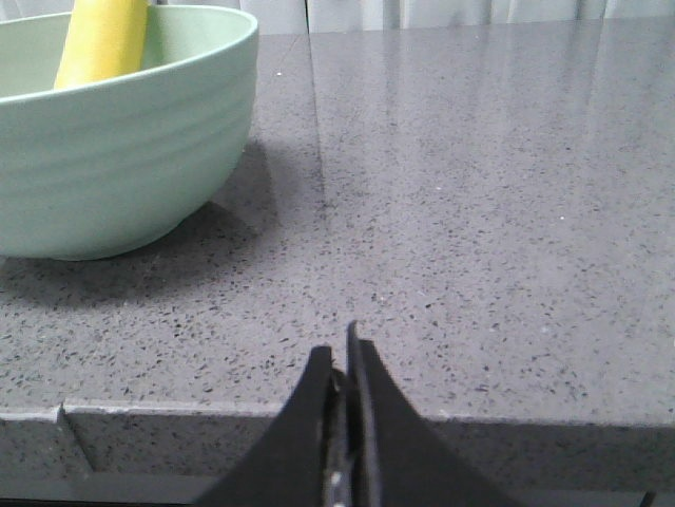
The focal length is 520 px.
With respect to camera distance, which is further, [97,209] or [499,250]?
[499,250]

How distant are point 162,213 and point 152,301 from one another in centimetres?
4.1

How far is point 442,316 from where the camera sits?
220mm

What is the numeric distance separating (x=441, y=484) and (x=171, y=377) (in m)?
0.156

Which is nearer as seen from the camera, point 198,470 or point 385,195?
point 198,470

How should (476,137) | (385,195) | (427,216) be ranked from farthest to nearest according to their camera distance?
(476,137) → (385,195) → (427,216)

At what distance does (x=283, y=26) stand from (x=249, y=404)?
65.0cm

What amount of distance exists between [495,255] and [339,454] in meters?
0.181

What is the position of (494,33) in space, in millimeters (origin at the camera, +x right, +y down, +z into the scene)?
(201, -262, 659)

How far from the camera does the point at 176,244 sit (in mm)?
279

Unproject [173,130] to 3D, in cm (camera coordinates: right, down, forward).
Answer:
(-6.5, -4.5, 21.0)

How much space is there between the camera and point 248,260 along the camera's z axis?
26.3 centimetres

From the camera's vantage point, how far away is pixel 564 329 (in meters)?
0.210

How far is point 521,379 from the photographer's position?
0.190 meters

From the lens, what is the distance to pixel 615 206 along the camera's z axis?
0.286 metres

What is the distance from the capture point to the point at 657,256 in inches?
9.70

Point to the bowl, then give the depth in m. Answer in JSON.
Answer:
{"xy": [105, 149], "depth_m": 0.198}

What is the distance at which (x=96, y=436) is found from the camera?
194 millimetres

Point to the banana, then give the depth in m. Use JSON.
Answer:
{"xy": [102, 40], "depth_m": 0.295}
